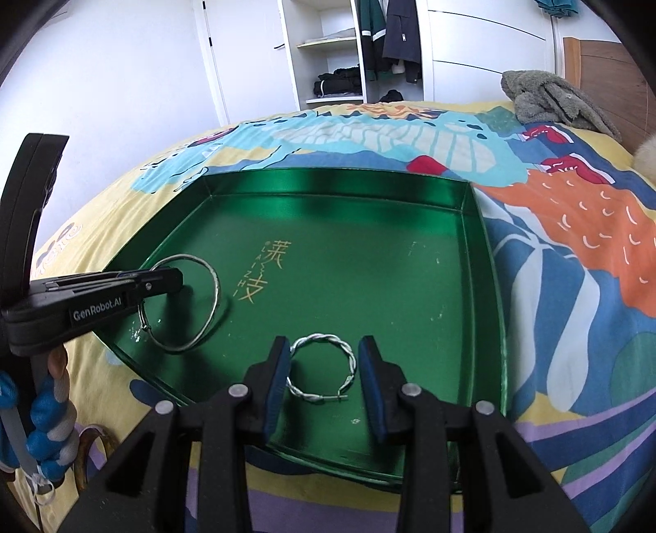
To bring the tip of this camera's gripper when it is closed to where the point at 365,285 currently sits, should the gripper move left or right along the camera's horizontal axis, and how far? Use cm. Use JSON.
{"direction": "right", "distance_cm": 2.6}

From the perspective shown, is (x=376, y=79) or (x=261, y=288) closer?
(x=261, y=288)

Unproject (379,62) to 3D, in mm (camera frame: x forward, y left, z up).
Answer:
(959, -293, 1142)

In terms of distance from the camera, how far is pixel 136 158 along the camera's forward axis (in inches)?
52.46

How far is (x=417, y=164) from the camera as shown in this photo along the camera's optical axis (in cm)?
25.2

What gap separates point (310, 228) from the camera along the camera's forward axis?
210mm

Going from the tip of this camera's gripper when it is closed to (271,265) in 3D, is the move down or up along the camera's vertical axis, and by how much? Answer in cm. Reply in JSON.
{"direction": "up", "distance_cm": 4.5}

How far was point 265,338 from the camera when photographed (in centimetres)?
14.2

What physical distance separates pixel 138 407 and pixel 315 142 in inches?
16.48

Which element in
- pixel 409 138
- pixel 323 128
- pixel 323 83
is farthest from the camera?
pixel 323 83

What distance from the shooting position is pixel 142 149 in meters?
1.350

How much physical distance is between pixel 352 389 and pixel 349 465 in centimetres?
3.9

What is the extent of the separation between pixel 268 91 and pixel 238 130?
1.548 m

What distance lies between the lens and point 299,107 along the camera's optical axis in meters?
1.224

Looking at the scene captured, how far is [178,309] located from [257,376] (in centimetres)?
11.9

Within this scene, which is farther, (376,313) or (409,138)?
(409,138)

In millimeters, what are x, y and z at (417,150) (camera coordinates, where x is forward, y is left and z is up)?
(286, -122, 165)

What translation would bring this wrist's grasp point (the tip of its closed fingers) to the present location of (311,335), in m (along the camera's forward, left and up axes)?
(0.009, 0.008, 0.003)

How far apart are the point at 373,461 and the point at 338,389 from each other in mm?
41

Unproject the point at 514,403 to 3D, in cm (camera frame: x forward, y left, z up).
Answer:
(7.8, -8.6, -5.7)

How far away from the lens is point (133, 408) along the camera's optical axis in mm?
110

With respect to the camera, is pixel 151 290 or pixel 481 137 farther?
pixel 481 137

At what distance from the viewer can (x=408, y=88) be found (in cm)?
116.8

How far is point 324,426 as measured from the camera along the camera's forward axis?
104mm

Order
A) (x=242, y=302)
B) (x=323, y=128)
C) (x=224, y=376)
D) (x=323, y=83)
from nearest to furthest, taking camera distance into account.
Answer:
(x=224, y=376), (x=242, y=302), (x=323, y=128), (x=323, y=83)

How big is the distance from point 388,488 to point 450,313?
10.3 centimetres

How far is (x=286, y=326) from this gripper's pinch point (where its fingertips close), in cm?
3.0
